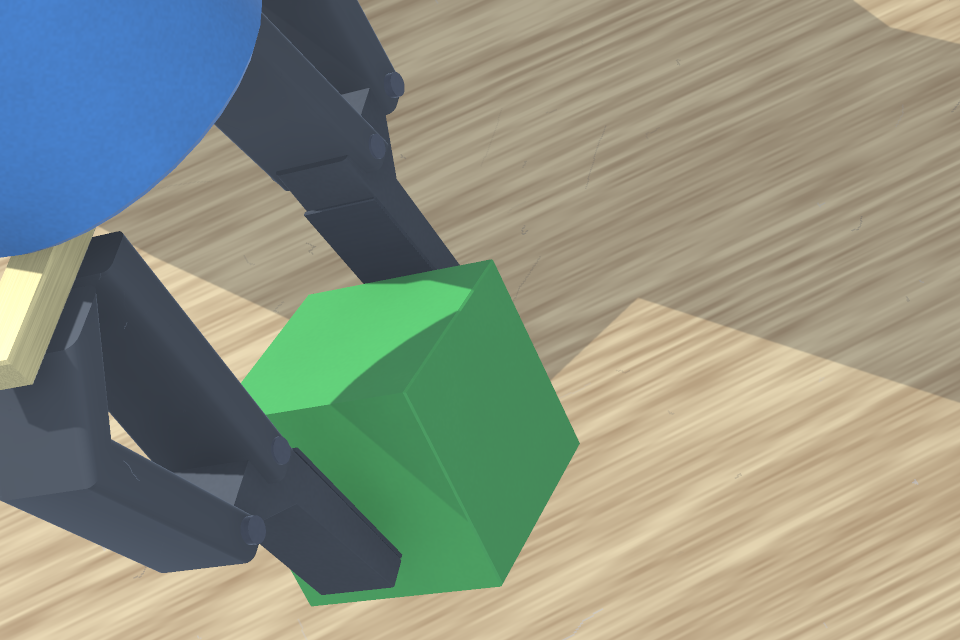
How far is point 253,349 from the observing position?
51.6 centimetres

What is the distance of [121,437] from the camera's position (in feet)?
1.66

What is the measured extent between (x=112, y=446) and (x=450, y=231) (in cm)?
21.5

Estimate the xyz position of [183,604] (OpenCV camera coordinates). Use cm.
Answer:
(-6.5, 6.2, 48.8)

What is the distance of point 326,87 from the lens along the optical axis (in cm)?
38.3

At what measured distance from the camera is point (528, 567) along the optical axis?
0.49m

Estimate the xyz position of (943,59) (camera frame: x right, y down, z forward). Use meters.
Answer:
(0.114, -0.064, 0.548)

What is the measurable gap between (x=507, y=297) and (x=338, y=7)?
0.198 feet

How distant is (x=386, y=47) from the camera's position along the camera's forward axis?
553 millimetres

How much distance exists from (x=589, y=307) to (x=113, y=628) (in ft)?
0.43

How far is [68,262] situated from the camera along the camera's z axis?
0.33 metres

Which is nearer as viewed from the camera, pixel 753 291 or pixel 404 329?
pixel 404 329

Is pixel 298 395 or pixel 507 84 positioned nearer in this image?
pixel 298 395

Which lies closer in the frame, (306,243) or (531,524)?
(531,524)

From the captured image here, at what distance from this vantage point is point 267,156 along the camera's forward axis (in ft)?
1.30

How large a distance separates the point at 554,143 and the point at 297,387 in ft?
0.55

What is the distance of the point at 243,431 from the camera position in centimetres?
34.9

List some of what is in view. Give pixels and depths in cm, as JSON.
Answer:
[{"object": "block", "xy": [422, 420], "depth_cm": 37.4}]
